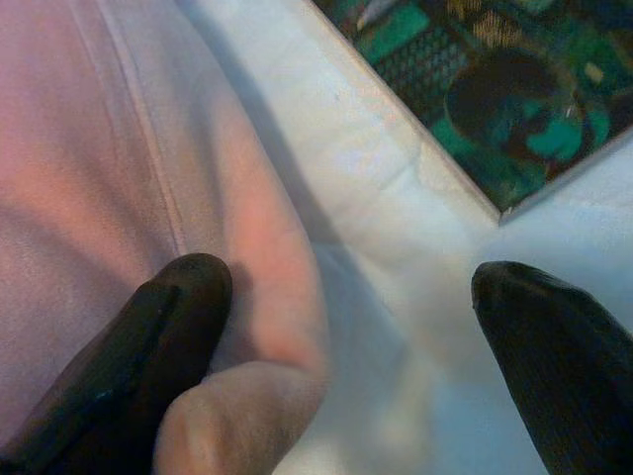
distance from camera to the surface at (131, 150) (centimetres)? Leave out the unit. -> 10.3
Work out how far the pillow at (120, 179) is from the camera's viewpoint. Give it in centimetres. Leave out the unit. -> 10.1
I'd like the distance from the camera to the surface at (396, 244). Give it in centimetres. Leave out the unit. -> 13.2
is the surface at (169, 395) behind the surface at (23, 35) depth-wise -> No
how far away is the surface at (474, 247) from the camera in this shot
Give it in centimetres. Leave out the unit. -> 12.7
